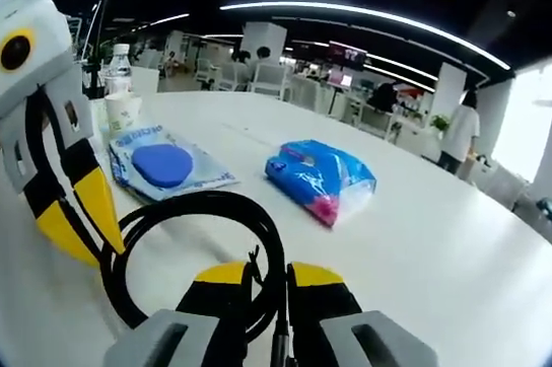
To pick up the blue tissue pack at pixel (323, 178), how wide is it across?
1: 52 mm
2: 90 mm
2
